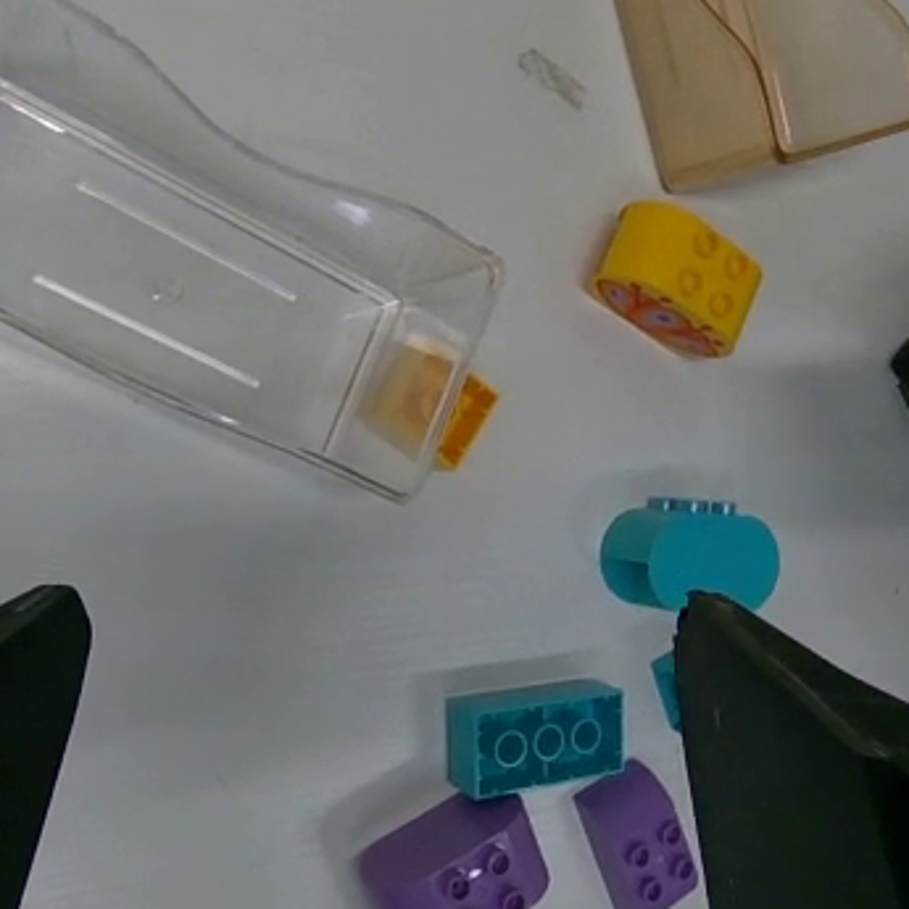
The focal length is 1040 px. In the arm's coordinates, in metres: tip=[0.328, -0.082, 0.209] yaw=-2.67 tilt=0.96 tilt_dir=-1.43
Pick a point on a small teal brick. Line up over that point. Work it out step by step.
Small teal brick: pixel (554, 733)
Going straight down, the gripper lands at: (118, 552)
Error right in the picture ~ 0.153 m
Error up in the picture ~ -0.068 m
Picture right, in the arm's axes = (cos(yaw), sin(yaw)) = (cos(-2.67), sin(-2.67)) = (-0.891, -0.454)
Picture up, in the arm's axes = (-sin(yaw), cos(yaw)) = (0.454, -0.891)
Move = error right * picture right + error up * picture up = 0.153 * (-0.891, -0.454) + (-0.068) * (0.454, -0.891) = (-0.167, -0.009) m
Target = tip + move = (0.328, -0.082) + (-0.167, -0.009) = (0.161, -0.091) m
Length of the move = sqrt((-0.167)**2 + (-0.009)**2) = 0.167 m
Already lined up (within 0.02 m)? 0.167 >= 0.02, so no
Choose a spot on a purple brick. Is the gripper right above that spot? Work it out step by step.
Purple brick: pixel (457, 873)
Going straight down, the gripper lands at: (118, 552)
Error right in the picture ~ 0.103 m
Error up in the picture ~ -0.105 m
Picture right, in the arm's axes = (cos(yaw), sin(yaw)) = (cos(-2.67), sin(-2.67)) = (-0.891, -0.454)
Picture up, in the arm's axes = (-sin(yaw), cos(yaw)) = (0.454, -0.891)
Move = error right * picture right + error up * picture up = 0.103 * (-0.891, -0.454) + (-0.105) * (0.454, -0.891) = (-0.139, 0.047) m
Target = tip + move = (0.328, -0.082) + (-0.139, 0.047) = (0.189, -0.035) m
Length of the move = sqrt((-0.139)**2 + 0.047**2) = 0.147 m
Lined up (within 0.02 m)? 0.147 >= 0.02, so no
